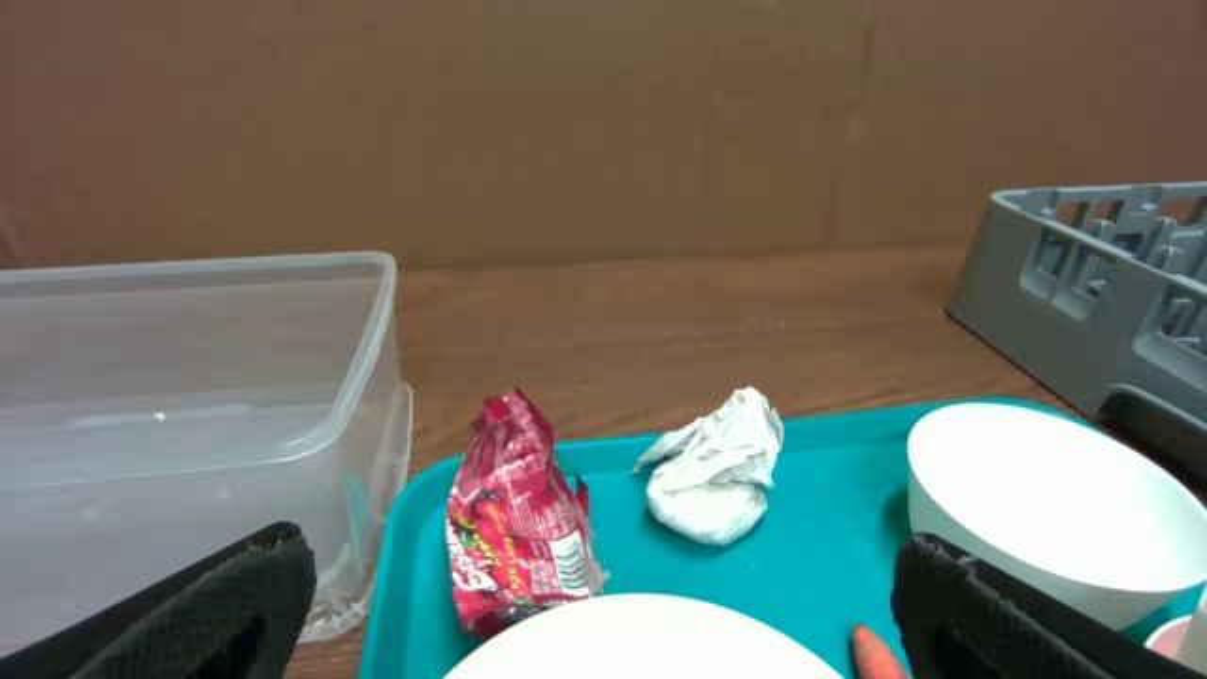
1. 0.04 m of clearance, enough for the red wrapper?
No.
